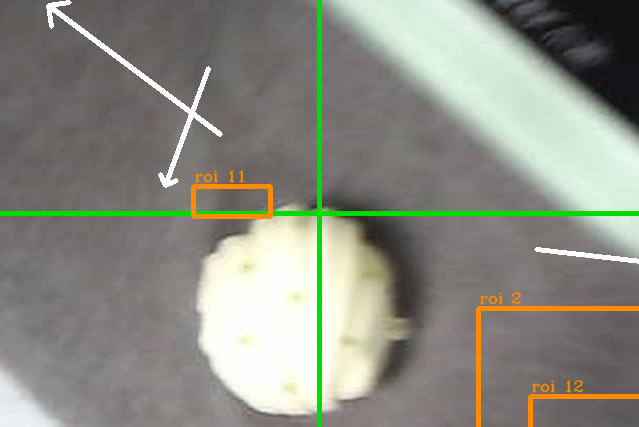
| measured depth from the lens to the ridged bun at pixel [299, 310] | 24.7cm. |
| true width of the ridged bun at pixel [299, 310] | 5.6cm. |
